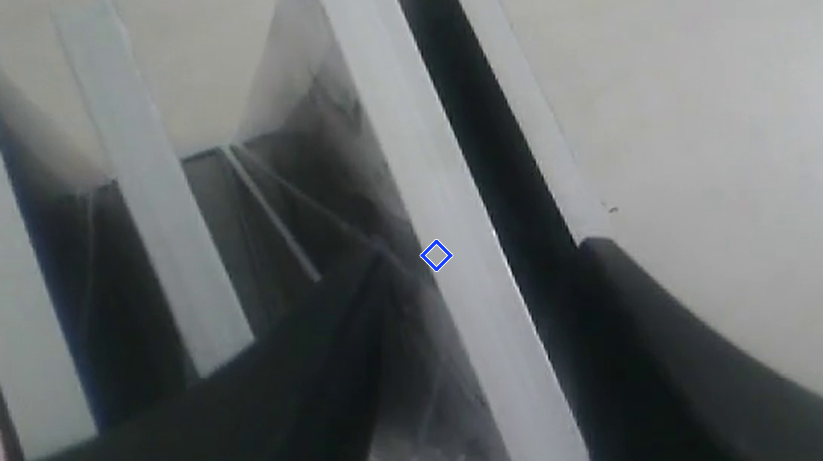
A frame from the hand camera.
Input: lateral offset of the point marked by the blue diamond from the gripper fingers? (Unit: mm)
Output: 11 millimeters to the left
